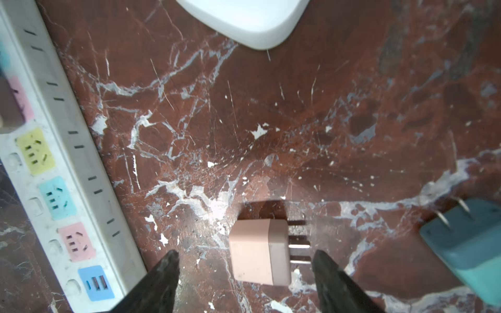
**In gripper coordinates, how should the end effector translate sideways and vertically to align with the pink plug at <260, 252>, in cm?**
Right: 1.3 centimeters; down: 2.8 centimeters.

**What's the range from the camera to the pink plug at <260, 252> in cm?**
Approximately 12.8 centimeters.

